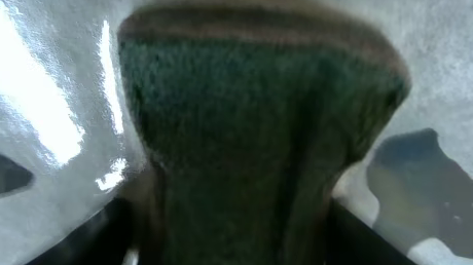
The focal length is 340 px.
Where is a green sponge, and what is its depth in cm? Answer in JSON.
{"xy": [266, 80], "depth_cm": 6.6}
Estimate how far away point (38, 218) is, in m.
0.091
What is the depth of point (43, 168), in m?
0.085
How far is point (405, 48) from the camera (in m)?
0.078
